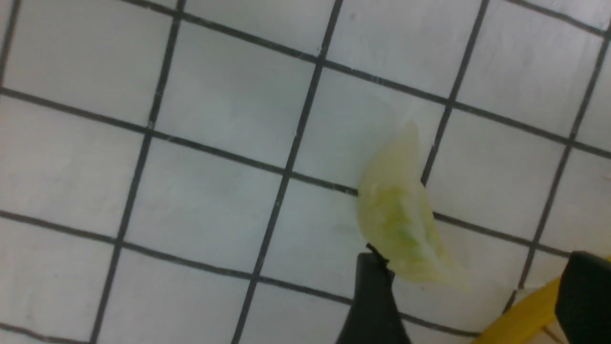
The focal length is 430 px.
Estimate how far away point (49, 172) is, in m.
0.140
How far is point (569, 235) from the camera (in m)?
0.165
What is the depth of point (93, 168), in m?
0.141
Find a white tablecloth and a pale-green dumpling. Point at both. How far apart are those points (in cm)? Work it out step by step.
White tablecloth: at (215, 95), depth ≈ 14.2 cm
Pale-green dumpling: at (401, 225), depth ≈ 15.4 cm
Offset across the image ≈ 7.7 cm
Depth offset = 15.4 − 14.2 = 1.2 cm
Distance = √(offset across the image² + depth offset²) = √(7.7² + 1.2²) = 7.8 cm
